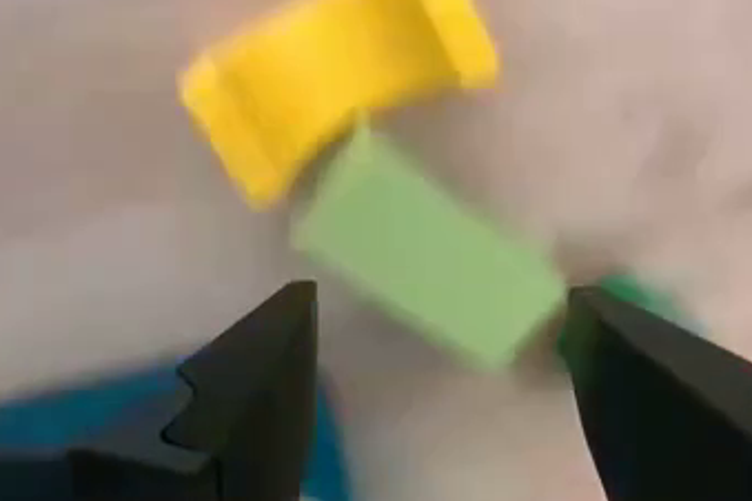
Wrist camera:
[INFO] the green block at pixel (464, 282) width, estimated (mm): 30
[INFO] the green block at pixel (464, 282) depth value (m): 0.168
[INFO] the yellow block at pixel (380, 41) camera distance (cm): 15.9
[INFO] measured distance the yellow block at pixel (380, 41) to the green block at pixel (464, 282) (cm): 5.9
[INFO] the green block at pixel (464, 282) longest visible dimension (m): 0.062
